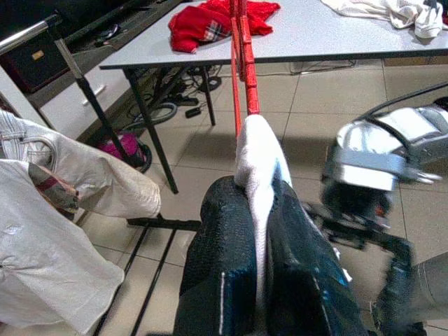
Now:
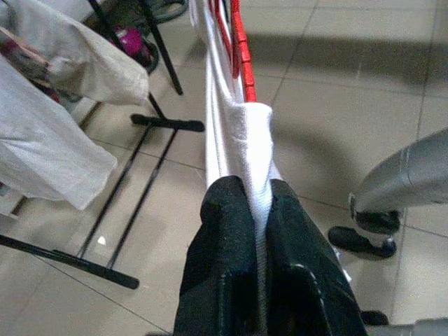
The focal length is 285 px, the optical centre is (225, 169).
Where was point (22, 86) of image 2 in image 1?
[50, 216]
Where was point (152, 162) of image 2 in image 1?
[151, 266]
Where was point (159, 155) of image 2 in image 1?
[159, 258]
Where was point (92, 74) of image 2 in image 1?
[110, 195]
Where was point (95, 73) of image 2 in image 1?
[113, 194]
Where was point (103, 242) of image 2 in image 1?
out of view
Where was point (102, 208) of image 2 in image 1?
[97, 324]
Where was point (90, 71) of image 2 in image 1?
[109, 192]
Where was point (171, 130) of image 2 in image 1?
[170, 230]
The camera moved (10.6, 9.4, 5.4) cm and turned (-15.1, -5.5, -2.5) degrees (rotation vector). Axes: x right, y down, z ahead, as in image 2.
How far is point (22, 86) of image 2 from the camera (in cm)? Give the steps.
Same point in image 1: (50, 216)
Lens distortion: small
With the camera's turn undone = (50, 216) rotated by (15.1, 5.5, 2.5) degrees = (86, 133)
Parallax in x = 86 - 22 = 64 px
Pixels from centre = 86 - 225 = -139 px
Depth = (focal length · move right - pixels from centre · move ahead) / parallax = (285 · 10.6 - (-139) · 5.4) / 64 = (3021 - (-750.6)) / 64 = 3771.6 / 64 = 58.9 cm
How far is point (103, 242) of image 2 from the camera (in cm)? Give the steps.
Same point in image 1: out of view, so can't triangulate
Estimated depth ≈ 100.9 cm
